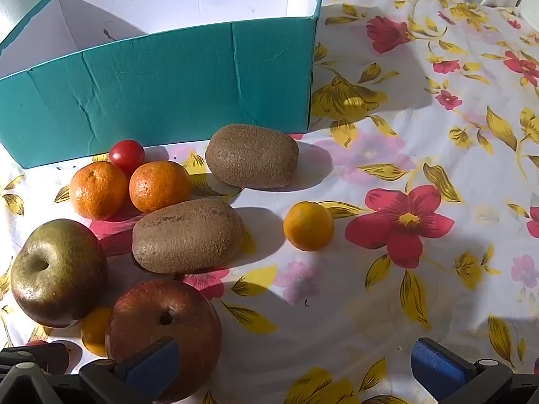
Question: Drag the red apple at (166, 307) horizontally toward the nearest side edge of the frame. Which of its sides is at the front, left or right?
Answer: Left

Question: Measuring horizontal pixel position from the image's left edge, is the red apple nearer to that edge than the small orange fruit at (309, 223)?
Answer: Yes

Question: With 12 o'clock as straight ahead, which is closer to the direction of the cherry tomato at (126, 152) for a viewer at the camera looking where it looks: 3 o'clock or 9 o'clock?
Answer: 9 o'clock

